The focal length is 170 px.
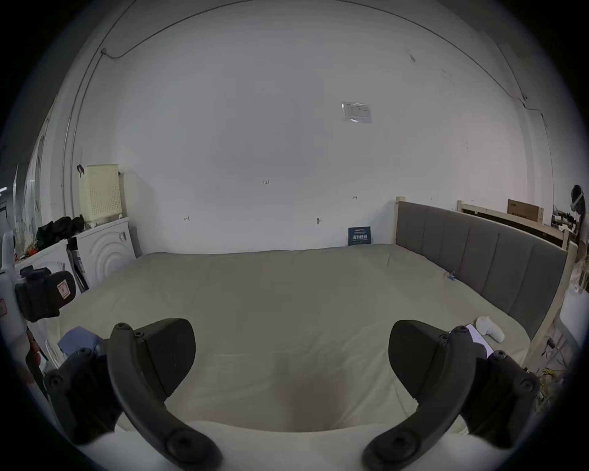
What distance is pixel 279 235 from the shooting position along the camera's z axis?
3.924ft

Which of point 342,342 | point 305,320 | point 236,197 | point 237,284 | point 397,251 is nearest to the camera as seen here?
point 342,342

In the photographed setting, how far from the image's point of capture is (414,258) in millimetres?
798

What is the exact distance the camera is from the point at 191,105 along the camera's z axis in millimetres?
910

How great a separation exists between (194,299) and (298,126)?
115.0 cm

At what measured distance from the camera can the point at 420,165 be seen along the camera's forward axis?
1.085m

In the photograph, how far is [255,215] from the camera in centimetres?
115.5

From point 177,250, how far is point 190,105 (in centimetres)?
114.1

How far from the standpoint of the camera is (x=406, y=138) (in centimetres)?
103.2

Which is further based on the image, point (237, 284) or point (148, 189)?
point (148, 189)

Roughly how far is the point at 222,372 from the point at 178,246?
46.56 inches

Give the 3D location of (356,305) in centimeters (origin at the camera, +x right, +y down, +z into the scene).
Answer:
(21.1, 24.0, 54.7)

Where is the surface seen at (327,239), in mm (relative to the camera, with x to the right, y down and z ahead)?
(234, 27, 1217)

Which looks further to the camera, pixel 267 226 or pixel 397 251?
pixel 267 226

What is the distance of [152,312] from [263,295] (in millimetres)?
460

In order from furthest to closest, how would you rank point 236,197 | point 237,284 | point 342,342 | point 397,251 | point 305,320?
point 236,197
point 397,251
point 237,284
point 305,320
point 342,342

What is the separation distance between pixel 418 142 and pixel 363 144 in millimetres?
518

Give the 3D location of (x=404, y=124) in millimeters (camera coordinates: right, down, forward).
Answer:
(853, -870, 1001)

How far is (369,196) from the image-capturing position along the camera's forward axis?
114.7 cm

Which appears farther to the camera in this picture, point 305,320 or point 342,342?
point 305,320

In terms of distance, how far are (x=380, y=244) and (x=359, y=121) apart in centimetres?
88.6

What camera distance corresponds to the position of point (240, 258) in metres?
1.044

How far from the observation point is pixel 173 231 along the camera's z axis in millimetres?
1159
